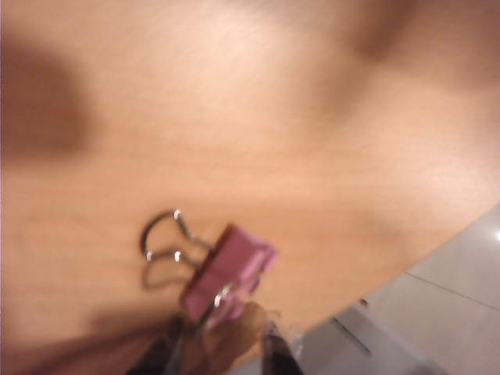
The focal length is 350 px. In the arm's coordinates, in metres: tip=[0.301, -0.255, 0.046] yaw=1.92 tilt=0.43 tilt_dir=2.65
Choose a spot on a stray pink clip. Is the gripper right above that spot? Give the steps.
Stray pink clip: at (229, 269)
Where the gripper would land: (213, 309)
Error right in the picture ≈ 0.004 m
Error up in the picture ≈ 0.013 m
Picture right, in the arm's axes = (cos(yaw), sin(yaw)) = (cos(1.92), sin(1.92)) = (-0.342, 0.940)
Picture up, in the arm's axes = (-sin(yaw), cos(yaw)) = (-0.940, -0.342)
Move = error right · picture right + error up · picture up = 0.004 · (-0.342, 0.940) + 0.013 · (-0.940, -0.342) = (-0.014, -0.001) m
Target = tip + move = (0.301, -0.255) + (-0.014, -0.001) = (0.287, -0.256) m
Distance to move = √((-0.014)² + (-0.001)²) = 0.014 m
Lined up (within 0.02 m)? 0.014 < 0.02, so yes
